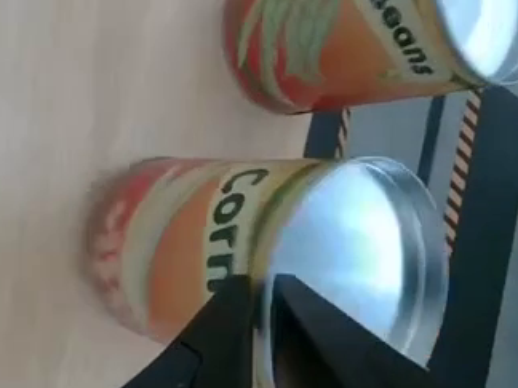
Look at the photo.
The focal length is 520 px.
(1) Along the hand's own axes, what displacement gets it to the can at (x=403, y=8) (mm)?
Solution: 43 right, 57 up, 58 forward
